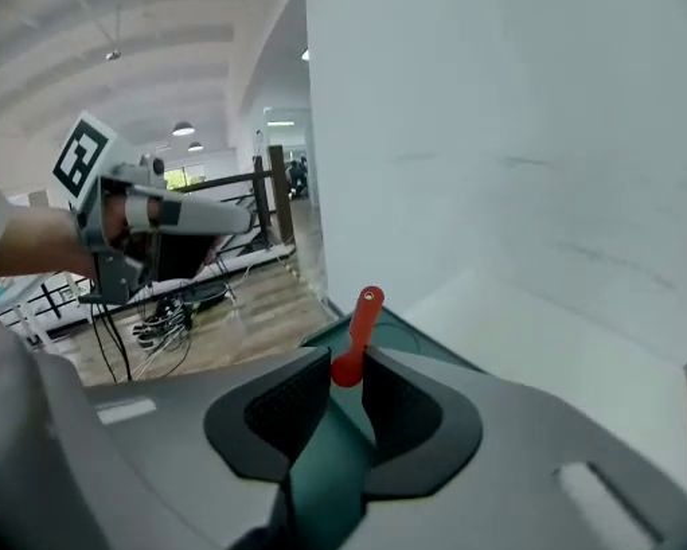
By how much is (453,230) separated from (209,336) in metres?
1.686

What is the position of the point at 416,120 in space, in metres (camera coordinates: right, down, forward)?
(0.212, -0.447, 0.470)

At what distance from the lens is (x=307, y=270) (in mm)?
2103

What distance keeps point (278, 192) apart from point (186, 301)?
1.437m

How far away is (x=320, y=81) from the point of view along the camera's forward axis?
0.744 meters

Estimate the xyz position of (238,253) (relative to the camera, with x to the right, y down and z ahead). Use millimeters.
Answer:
(-1272, -240, 2303)

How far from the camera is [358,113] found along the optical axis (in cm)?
64.5

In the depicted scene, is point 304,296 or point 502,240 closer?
point 502,240

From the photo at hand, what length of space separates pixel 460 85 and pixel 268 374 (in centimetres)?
63.5

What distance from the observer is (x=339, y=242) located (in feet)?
3.657

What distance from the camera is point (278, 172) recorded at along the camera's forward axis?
1.981 metres

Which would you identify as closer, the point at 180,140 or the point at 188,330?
the point at 188,330

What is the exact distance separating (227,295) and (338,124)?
1709 millimetres

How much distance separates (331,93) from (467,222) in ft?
2.744

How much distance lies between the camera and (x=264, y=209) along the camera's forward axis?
96.51 inches

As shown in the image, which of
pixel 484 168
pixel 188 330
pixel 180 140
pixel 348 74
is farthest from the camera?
pixel 180 140

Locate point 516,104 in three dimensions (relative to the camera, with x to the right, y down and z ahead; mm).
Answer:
(364, -345, 249)

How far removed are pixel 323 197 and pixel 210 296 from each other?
131.9 cm

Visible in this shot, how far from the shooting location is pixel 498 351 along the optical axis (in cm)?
29.1

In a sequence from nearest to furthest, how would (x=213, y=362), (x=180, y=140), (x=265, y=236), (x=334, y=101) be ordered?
(x=334, y=101) → (x=213, y=362) → (x=265, y=236) → (x=180, y=140)

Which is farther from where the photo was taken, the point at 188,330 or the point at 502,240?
the point at 188,330

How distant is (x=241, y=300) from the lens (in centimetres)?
172.2

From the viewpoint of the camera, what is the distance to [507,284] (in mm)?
428
